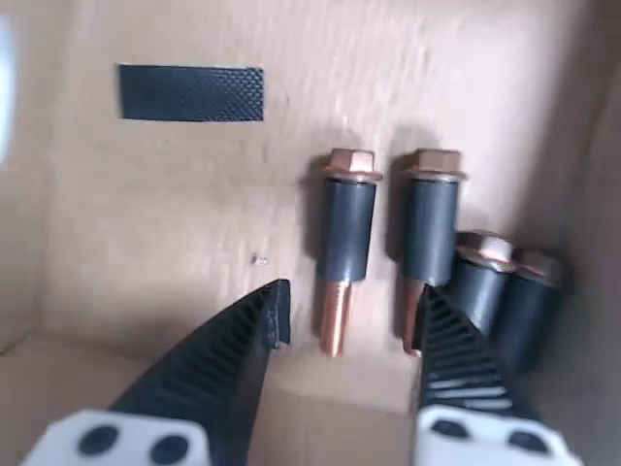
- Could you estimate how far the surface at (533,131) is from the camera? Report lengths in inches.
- The depth is 6.0 in.
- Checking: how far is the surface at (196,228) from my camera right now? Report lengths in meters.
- About 0.163 m from the camera.
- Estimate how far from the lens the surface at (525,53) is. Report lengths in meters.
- Looks like 0.149 m.
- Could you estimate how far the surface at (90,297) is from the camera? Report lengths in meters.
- The depth is 0.167 m.
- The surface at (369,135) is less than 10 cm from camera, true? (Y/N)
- N
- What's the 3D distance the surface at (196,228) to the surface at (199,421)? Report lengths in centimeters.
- approx 9.2 cm
